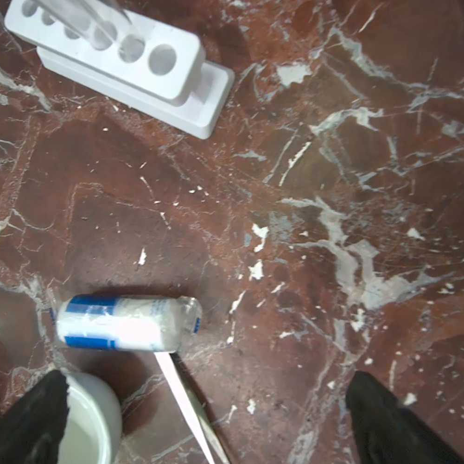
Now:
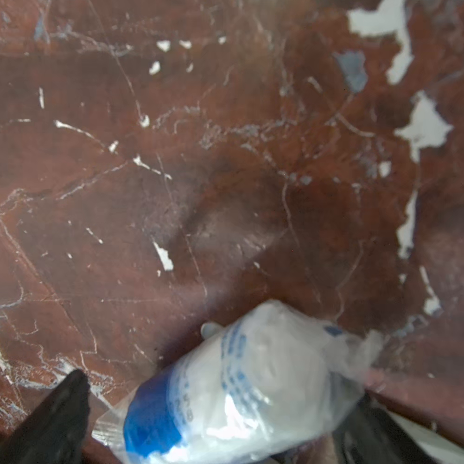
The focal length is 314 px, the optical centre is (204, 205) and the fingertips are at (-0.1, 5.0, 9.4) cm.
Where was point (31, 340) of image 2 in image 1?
[25, 254]
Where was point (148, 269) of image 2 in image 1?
[131, 258]
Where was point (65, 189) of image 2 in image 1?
[122, 200]
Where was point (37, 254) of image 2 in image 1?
[79, 215]
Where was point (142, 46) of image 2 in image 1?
[192, 182]
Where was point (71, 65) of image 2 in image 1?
[164, 166]
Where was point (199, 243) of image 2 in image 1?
[162, 261]
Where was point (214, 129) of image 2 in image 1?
[197, 224]
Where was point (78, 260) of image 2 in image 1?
[99, 232]
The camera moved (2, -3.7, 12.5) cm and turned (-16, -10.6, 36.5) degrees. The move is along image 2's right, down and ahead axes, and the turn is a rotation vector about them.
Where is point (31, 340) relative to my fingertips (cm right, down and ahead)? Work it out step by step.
Match in image 1: (25, 254)
Lens distortion: small
With the camera's turn undone = (25, 254) rotated by (16, 10.6, -36.5) degrees = (128, 240)
Parallax in y = 240 - 340 = -100 px
Pixels from centre = 240 - 205 = 35 px
Depth = (focal length * move down - pixels from centre * move ahead) / parallax = (314 * (-3.7) - 35 * 12.5) / (-100) = (-1161.8 - 437.5) / (-100) = -1599.3 / (-100) = 16.0 cm
Right of the camera ~ -8.8 cm
Down from the camera ~ 6.4 cm
Offset = (right, down, depth) - fingertips = (-8.8, 6.4, 16.0) - (-0.1, 5.0, 9.4) = (-8.7, 1.4, 6.6) cm
Is that point where the fingertips would close? no
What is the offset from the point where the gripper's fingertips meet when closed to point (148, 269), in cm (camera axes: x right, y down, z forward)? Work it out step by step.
Match in image 1: (131, 258)
Lens distortion: small
With the camera's turn undone = (131, 258) rotated by (16, 10.6, -36.5) degrees = (205, 189)
Parallax in y = 189 - 269 = -80 px
Pixels from centre = 189 - 205 = -16 px
Depth = (focal length * move down - pixels from centre * move ahead) / parallax = (314 * (-3.7) - (-16) * 12.5) / (-80) = (-1161.8 - (-200)) / (-80) = -961.8 / (-80) = 12.0 cm
Right of the camera ~ -2.1 cm
Down from the camera ~ 2.3 cm
Offset = (right, down, depth) - fingertips = (-2.1, 2.3, 12.0) - (-0.1, 5.0, 9.4) = (-2.0, -2.7, 2.6) cm
Is that point where the fingertips would close? no
